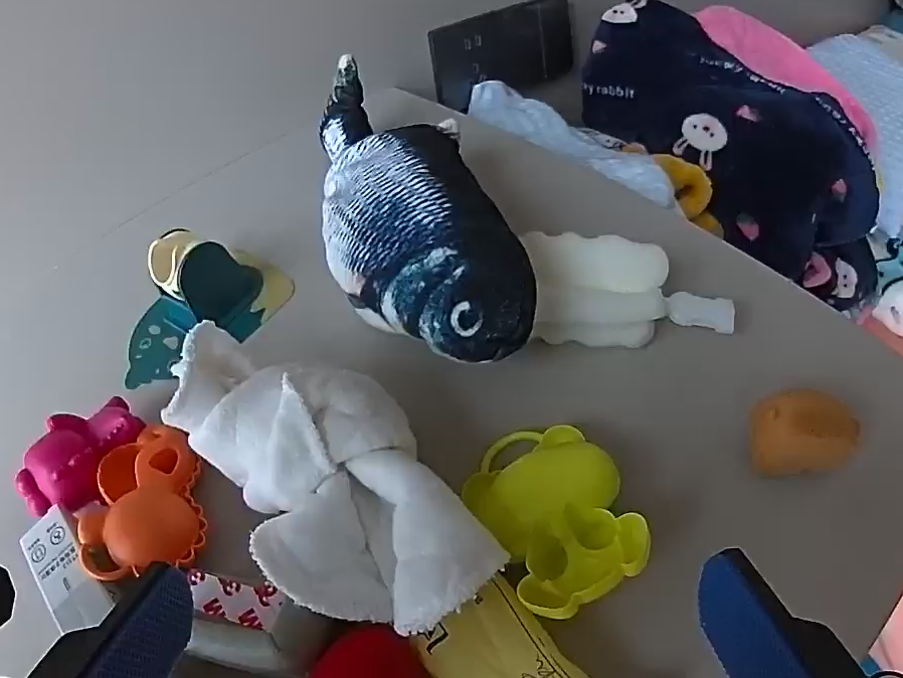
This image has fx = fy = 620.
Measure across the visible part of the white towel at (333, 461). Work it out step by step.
Physical size ≈ 6.3 cm
Edge pixels: (259, 514), (404, 412)
Apparent size = sqrt((404 - 259)^2 + (514 - 412)^2) = 177 px
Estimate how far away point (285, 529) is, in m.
0.186
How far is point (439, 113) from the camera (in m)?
0.438
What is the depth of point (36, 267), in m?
0.376
